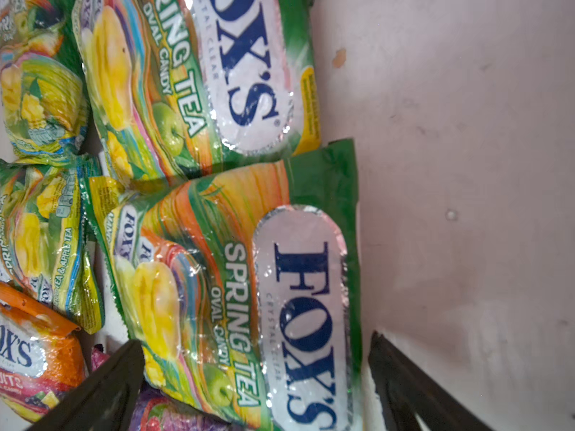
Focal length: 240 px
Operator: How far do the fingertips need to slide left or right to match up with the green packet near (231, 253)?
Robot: left 0.7 cm
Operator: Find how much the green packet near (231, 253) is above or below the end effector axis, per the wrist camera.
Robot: up 2.9 cm
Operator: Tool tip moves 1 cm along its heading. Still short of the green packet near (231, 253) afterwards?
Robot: yes
